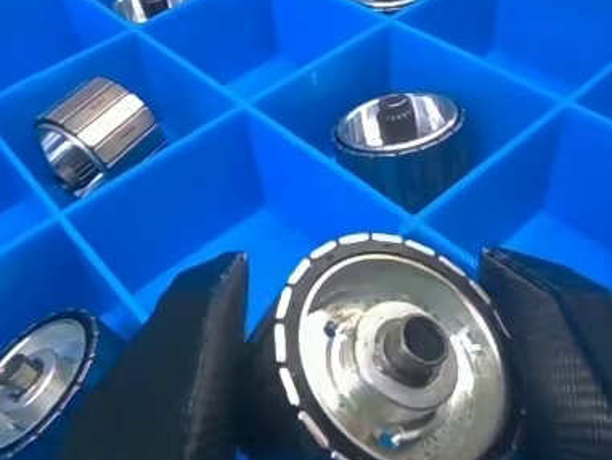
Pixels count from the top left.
Looking through the camera, the spot at pixel (510,306) is about 0.096 meters away.
Looking through the camera, the spot at pixel (95,259) is about 0.129 meters away.
Looking through the camera, the metal roller at (384,398) is about 0.078 meters away.
Looking through the camera, the spot at pixel (53,451) is about 0.117 meters away.
